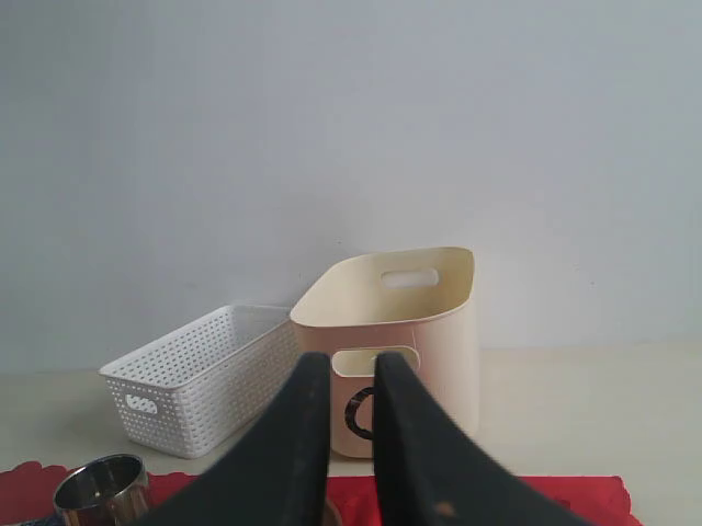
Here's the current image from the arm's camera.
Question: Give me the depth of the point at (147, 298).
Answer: About 82.3 centimetres.

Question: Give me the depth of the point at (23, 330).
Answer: About 90.1 centimetres.

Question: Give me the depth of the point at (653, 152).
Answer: About 60.4 centimetres.

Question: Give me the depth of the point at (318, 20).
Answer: About 65.3 centimetres.

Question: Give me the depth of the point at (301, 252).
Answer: About 74.0 centimetres.

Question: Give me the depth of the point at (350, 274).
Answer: About 69.1 centimetres.

